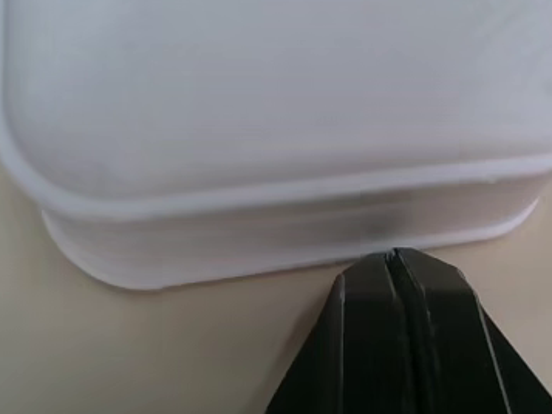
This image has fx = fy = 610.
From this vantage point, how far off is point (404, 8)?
0.092 m
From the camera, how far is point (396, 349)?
0.063 m
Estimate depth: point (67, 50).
0.087 m
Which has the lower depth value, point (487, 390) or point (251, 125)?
Point (487, 390)
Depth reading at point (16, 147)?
0.082 m
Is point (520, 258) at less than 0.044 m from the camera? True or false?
False
